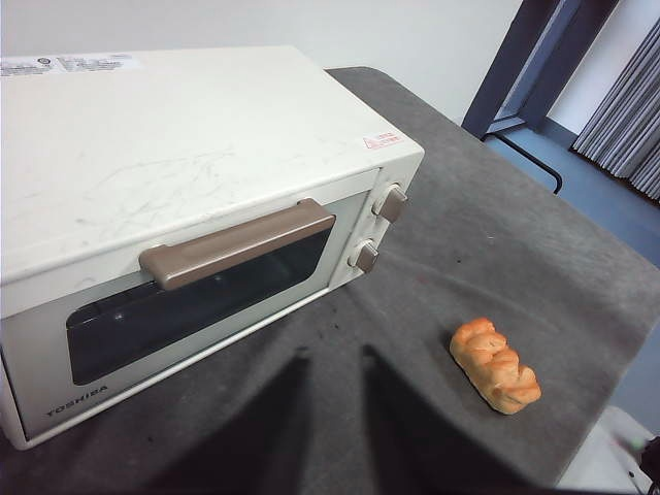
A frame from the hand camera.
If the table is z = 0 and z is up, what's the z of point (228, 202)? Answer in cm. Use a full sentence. Relative to the table, the height of point (228, 202) is 20.7 centimeters.
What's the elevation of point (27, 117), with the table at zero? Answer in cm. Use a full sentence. Measured up from the table, point (27, 117) is at 20.6 centimeters.
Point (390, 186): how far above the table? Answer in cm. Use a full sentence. Relative to the table, the height of point (390, 186) is 17.3 centimeters.
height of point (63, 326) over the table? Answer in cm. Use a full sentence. Measured up from the table, point (63, 326) is at 15.2 centimeters.
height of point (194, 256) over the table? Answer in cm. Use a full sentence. Relative to the table, the height of point (194, 256) is 19.6 centimeters.
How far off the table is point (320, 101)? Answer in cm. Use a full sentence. Measured up from the table, point (320, 101) is at 20.8 centimeters.
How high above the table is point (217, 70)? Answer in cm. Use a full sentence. Point (217, 70) is 20.6 centimeters above the table.
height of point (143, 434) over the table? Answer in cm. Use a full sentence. Point (143, 434) is 0.0 centimeters above the table.
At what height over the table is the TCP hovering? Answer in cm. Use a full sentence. The fingertips are 30.1 centimeters off the table.
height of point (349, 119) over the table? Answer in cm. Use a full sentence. Measured up from the table, point (349, 119) is at 20.9 centimeters.
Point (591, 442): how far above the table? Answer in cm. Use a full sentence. Relative to the table, the height of point (591, 442) is 0.0 centimeters.
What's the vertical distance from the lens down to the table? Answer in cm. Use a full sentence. The camera is 40.1 centimeters above the table.
